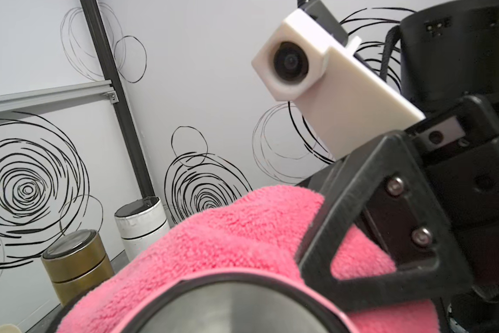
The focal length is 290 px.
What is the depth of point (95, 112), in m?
0.806
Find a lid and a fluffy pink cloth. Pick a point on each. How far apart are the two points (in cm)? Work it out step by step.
Lid: pixel (146, 203), depth ≈ 39.8 cm
Fluffy pink cloth: pixel (247, 234), depth ≈ 10.2 cm
Offset across the image ≈ 12.8 cm
Depth offset = 39.8 - 10.2 = 29.6 cm
Straight-line distance = √(offset across the image² + depth offset²) = √(12.8² + 29.6²) = 32.2 cm
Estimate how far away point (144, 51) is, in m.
0.789
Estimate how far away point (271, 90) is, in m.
0.158
